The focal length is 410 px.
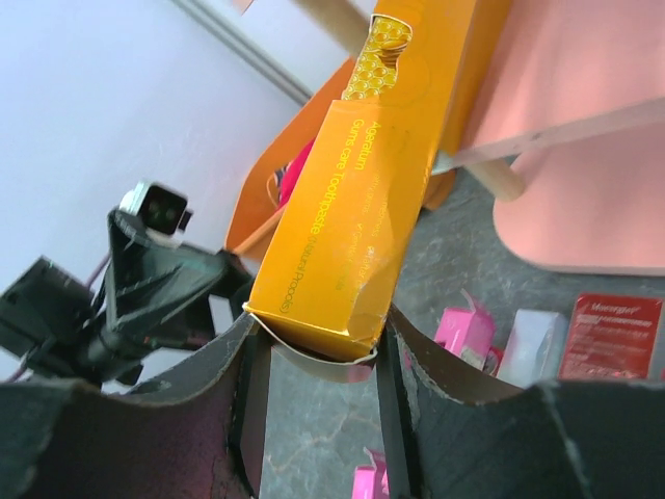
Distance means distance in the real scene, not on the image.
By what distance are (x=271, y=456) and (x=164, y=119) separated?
0.600m

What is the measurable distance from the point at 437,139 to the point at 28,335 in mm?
351

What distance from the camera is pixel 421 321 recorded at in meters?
0.490

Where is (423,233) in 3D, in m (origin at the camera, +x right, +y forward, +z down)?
(0.130, 0.570, -0.024)

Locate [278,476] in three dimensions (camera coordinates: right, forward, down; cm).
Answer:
(-7.1, 55.6, 31.2)

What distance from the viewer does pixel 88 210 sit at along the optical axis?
67.4 cm

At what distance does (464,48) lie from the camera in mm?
150

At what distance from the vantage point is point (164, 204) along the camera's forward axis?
0.366 metres

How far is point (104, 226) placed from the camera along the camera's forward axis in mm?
687

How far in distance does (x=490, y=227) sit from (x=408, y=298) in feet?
0.444

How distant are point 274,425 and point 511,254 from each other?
42.8 cm

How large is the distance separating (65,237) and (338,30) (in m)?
0.578

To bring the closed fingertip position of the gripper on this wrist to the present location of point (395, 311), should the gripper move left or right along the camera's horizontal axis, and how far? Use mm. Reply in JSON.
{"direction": "right", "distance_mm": 22}

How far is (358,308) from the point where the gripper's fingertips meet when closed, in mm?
41

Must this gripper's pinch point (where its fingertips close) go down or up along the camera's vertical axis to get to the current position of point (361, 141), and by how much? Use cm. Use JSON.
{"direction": "up", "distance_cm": 5.6}

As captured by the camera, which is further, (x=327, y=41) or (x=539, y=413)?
(x=327, y=41)

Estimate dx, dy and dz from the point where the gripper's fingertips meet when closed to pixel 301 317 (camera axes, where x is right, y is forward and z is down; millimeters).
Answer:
(-6, -39, -3)

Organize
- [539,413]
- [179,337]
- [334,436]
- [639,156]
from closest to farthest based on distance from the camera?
1. [539,413]
2. [179,337]
3. [639,156]
4. [334,436]

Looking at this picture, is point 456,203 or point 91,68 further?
point 91,68

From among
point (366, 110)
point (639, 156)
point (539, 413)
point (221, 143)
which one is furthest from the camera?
point (221, 143)

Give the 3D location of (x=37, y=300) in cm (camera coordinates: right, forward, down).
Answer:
(-23.0, 31.5, 4.0)

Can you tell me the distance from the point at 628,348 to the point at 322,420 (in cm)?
37.9

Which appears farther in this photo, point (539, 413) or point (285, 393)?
point (285, 393)

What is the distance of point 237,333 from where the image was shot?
0.106 metres

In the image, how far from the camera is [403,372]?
9.1 cm

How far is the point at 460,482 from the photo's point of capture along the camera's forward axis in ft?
0.197

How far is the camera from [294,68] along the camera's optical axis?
0.812m
